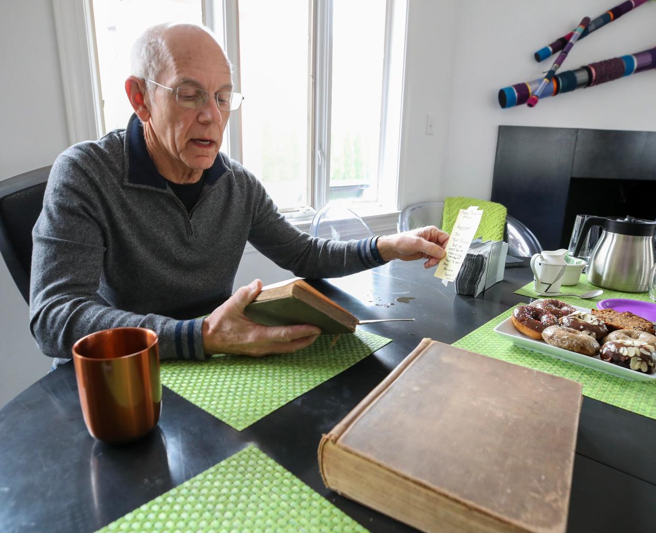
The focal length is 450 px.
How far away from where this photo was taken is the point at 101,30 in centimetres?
175

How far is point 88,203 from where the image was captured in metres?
0.98

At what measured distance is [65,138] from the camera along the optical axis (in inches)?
63.6

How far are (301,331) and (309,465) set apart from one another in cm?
30

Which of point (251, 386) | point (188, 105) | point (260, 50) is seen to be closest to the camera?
point (251, 386)

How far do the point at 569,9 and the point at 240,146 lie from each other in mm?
2144

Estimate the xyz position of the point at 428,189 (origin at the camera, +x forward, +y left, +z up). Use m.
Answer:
(3.28, -0.73, 0.56)

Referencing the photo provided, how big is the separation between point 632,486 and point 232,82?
1.13m

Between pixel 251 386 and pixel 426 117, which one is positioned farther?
pixel 426 117

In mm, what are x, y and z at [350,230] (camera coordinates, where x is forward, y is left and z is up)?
(2027, -103, 163)

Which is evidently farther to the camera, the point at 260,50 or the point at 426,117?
the point at 426,117

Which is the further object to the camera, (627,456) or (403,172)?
(403,172)

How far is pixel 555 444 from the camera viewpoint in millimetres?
498

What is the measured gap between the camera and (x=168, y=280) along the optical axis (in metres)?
1.16

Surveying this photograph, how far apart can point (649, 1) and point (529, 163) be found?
102 cm

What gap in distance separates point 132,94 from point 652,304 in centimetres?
137

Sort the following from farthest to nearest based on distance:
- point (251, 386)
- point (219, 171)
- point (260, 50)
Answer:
point (260, 50)
point (219, 171)
point (251, 386)

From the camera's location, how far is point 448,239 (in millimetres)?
1143

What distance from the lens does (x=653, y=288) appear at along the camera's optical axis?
1159 millimetres

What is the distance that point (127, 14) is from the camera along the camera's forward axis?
181cm

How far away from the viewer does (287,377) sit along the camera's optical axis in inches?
29.5

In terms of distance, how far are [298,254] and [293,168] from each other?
1.30 metres

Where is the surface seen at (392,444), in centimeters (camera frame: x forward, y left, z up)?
(48, -7, -19)
